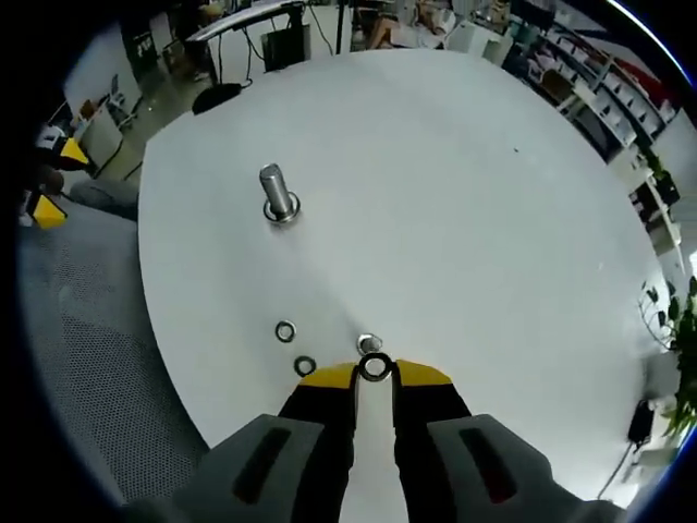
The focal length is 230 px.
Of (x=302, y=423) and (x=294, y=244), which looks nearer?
(x=302, y=423)

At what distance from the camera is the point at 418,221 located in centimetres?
23.6

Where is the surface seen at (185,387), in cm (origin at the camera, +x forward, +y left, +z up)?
(15.3, 18.1, -12.8)

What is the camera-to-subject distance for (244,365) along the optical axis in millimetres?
171

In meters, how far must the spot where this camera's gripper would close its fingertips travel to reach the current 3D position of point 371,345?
0.061

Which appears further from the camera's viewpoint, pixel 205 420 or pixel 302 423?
pixel 205 420

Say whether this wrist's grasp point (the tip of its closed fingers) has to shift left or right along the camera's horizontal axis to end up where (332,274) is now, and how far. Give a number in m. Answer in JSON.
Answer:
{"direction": "left", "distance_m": 0.040}

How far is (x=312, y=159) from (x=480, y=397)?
32.3 cm

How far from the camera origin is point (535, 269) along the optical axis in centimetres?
22.9

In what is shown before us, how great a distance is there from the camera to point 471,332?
0.647 ft

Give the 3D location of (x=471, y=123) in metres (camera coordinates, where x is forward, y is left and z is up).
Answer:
(0.324, -0.190, 0.245)

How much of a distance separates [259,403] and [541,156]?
0.589 m

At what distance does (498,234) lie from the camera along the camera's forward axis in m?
0.240

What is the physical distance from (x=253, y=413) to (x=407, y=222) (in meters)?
0.242

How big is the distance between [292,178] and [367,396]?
0.240 m

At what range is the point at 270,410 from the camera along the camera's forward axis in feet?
0.522

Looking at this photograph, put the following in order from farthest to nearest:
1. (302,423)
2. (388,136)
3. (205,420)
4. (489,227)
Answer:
(388,136) > (489,227) > (205,420) > (302,423)

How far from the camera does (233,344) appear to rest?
177 mm

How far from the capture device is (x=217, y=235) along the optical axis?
0.214m

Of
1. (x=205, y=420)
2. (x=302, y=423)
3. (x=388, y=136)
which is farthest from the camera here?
(x=388, y=136)

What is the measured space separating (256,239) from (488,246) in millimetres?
250

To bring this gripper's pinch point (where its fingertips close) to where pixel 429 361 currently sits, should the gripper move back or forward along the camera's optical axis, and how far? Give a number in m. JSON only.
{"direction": "forward", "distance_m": 0.058}

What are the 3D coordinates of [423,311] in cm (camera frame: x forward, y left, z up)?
(20.2, -5.4, -4.5)

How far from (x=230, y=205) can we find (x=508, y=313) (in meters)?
0.331

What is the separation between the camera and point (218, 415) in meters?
0.149

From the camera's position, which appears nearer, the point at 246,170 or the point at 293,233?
the point at 293,233

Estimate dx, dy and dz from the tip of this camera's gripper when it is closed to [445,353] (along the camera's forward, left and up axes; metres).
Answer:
(0.061, -0.063, -0.029)
